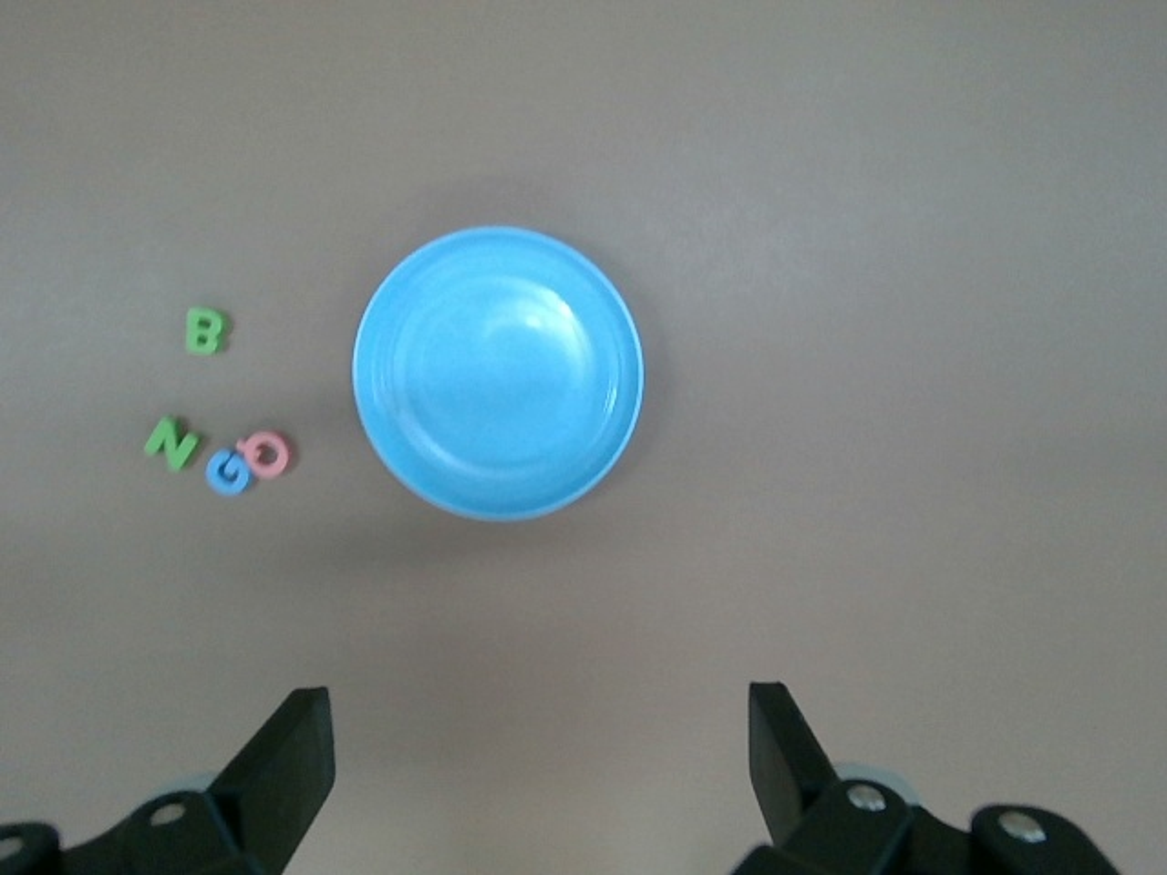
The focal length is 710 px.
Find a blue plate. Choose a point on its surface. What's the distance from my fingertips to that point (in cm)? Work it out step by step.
Where the fingertips would meet: pixel (541, 697), depth ≈ 16.4 cm
Blue plate: pixel (498, 372), depth ≈ 50.0 cm
Ahead = object depth - fingertip depth = 50.0 - 16.4 = 33.6 cm
Right of the fingertips ≈ -5.2 cm
Down from the fingertips ≈ -10.8 cm
Total distance = √(ahead² + right² + down²) = √(33.6² + (-5.2)² + (-10.8)²) = 35.7 cm
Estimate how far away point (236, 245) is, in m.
0.49
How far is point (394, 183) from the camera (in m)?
0.48
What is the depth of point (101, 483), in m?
0.53
